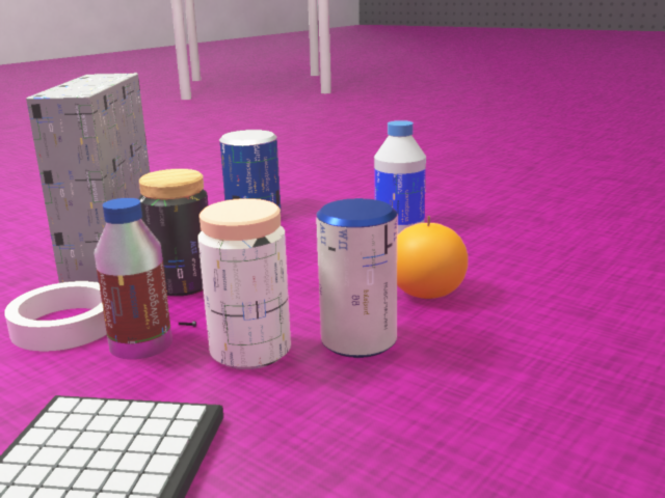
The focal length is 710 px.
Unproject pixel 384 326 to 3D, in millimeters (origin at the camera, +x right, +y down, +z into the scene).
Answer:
(43, 64, 592)

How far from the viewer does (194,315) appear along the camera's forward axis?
0.68 meters

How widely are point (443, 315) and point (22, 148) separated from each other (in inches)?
41.45

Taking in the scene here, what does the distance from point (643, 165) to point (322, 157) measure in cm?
53.3

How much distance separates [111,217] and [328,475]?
27.1 cm

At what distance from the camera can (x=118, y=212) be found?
57.3cm

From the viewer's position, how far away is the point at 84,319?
628mm

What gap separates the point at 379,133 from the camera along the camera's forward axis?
1.44m

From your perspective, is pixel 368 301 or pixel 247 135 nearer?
pixel 368 301

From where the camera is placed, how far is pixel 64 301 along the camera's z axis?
2.299 feet

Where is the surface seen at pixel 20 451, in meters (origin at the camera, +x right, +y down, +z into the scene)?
(-0.202, 0.132, 0.463)

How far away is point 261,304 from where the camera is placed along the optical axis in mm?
563

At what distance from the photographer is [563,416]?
51.2 cm

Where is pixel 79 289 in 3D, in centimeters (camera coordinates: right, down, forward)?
(-24.7, 4.0, 69.8)

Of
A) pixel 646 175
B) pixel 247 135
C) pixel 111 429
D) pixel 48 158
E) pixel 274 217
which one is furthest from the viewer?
pixel 646 175

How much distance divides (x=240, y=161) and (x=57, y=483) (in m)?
0.53

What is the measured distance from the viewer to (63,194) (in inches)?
28.13

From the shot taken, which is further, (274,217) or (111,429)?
(274,217)

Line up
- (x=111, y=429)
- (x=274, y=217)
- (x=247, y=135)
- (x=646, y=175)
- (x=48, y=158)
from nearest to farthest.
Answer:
(x=111, y=429), (x=274, y=217), (x=48, y=158), (x=247, y=135), (x=646, y=175)

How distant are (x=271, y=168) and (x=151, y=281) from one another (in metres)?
0.36

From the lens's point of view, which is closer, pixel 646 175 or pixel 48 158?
pixel 48 158

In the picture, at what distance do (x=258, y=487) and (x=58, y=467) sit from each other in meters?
0.13

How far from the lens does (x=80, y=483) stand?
432 millimetres
